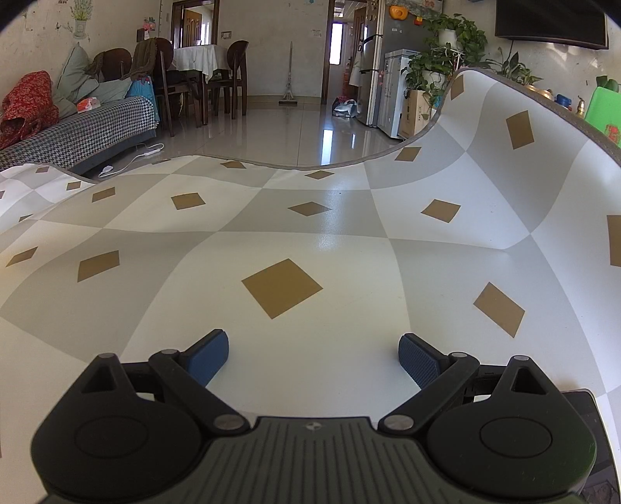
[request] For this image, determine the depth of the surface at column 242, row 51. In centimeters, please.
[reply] About 217.6 cm.
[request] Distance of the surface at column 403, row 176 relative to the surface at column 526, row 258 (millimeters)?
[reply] That's roughly 261 mm.
